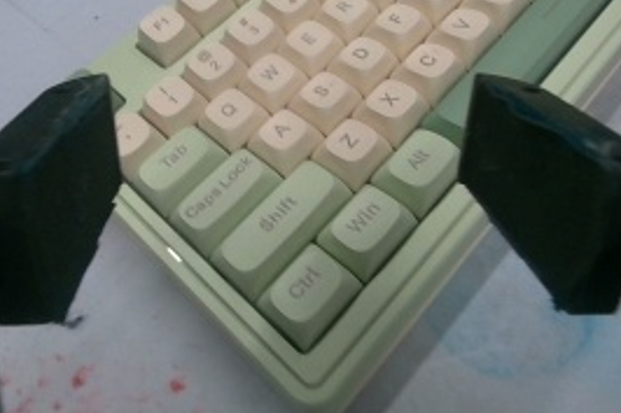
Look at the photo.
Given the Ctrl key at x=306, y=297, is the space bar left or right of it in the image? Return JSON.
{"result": "right"}

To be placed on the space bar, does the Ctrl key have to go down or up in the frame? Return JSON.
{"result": "up"}

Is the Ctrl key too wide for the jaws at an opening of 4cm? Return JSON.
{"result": false}

